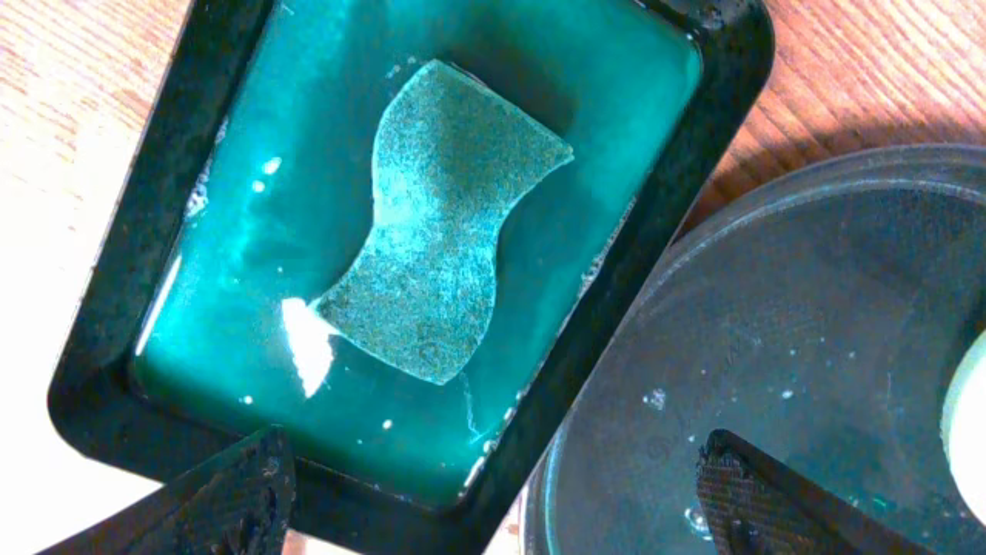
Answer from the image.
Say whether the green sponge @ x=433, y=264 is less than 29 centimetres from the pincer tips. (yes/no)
Yes.

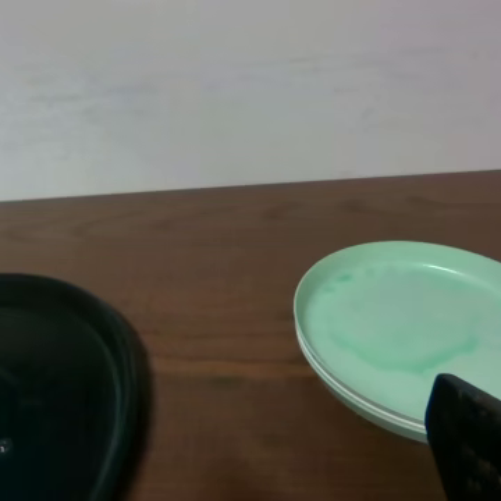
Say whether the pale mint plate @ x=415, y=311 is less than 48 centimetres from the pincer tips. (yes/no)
Yes.

